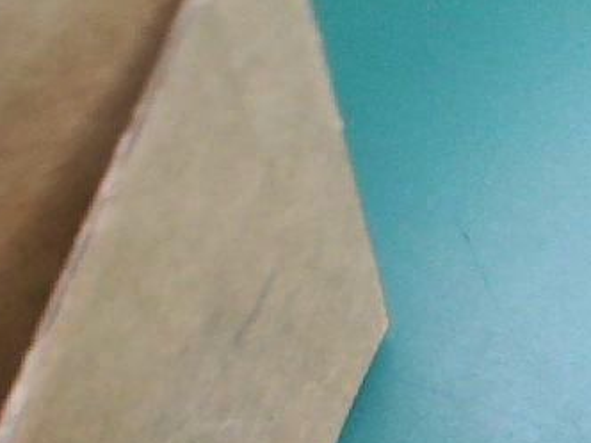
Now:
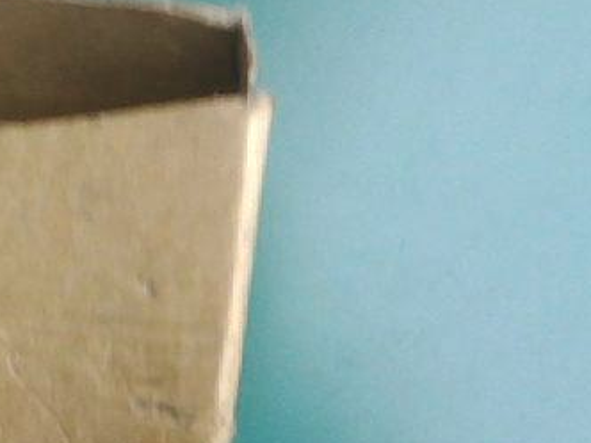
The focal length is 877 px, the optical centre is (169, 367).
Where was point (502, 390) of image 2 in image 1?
out of view
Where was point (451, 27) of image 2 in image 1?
out of view
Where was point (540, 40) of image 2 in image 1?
out of view
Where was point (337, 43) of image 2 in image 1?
out of view
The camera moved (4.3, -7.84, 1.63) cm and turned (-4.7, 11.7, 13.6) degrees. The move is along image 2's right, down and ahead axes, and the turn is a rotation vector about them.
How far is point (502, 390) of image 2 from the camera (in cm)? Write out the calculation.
Same point in image 1: out of view, so can't triangulate
Depth ≈ 25.0 cm
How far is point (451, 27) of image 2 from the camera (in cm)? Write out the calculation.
Same point in image 1: out of view, so can't triangulate
Depth ≈ 25.5 cm
